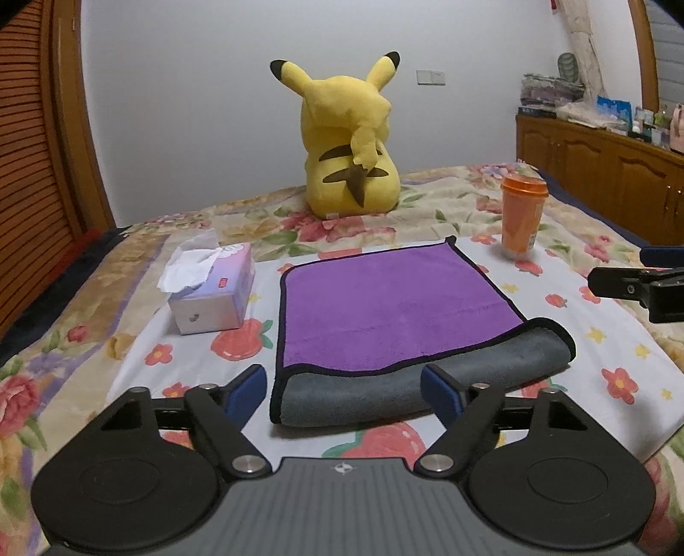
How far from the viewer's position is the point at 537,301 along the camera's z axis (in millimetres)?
379

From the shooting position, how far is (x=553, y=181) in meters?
0.907

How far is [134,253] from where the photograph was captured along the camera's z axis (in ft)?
2.121

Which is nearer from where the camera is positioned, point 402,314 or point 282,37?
point 402,314

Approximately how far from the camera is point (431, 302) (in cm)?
39.5

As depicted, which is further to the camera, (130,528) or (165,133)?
(165,133)

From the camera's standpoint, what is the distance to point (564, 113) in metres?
1.173

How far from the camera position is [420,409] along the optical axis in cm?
25.7

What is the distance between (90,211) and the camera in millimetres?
1274

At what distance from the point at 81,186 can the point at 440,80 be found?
2067 millimetres

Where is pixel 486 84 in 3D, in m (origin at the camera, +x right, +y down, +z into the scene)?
(0.842, -1.264, 1.451)

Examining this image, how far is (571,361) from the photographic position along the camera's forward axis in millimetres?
280

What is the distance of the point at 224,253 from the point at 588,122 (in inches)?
66.02

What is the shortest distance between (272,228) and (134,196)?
1.373 metres

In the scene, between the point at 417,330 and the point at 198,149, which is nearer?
the point at 417,330

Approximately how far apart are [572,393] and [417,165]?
5.596 feet

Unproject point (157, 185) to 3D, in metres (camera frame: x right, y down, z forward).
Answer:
(-1.080, -0.631, 1.514)

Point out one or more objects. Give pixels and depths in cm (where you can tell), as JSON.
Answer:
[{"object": "orange cup", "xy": [521, 213], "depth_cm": 43.3}, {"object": "yellow plush toy", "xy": [351, 145], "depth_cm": 64.6}, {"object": "tissue box", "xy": [214, 291], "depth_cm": 36.2}, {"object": "towel", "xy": [384, 300], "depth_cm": 40.6}, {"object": "bed", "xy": [620, 342]}]
